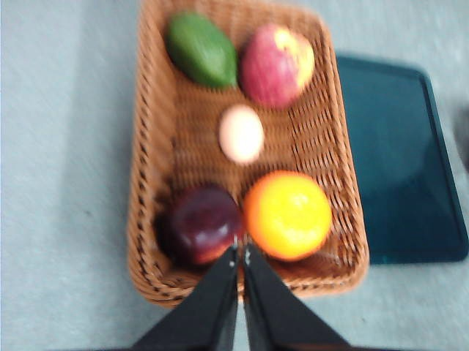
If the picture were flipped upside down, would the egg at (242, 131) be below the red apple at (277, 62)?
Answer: no
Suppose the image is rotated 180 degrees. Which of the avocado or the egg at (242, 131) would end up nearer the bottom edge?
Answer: the avocado
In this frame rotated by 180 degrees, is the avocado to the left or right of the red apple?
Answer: right
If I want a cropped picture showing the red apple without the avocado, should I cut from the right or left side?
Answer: left
